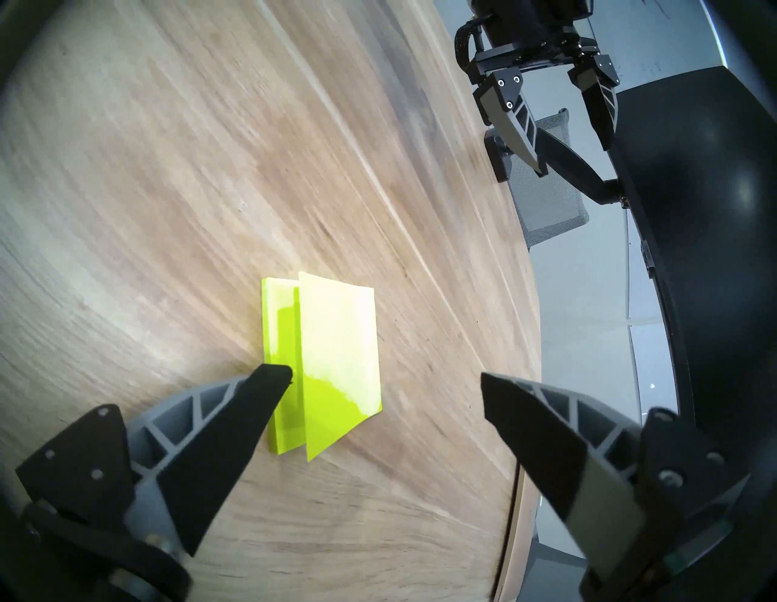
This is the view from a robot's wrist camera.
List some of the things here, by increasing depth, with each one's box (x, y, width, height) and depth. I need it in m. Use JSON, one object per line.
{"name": "yellow sticky note pad", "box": [263, 272, 119, 188], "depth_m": 0.142}
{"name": "gray chair", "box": [508, 108, 81, 140], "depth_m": 1.108}

